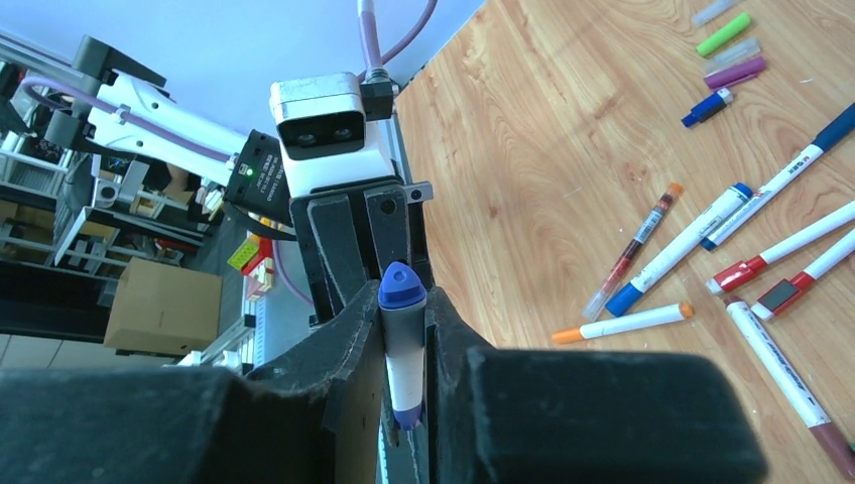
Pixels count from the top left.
required jaw opening for the small blue pen cap at x=401, y=287 (centimeters): 1.3
the purple cap at x=743, y=71 z-depth (centimeters): 35.8
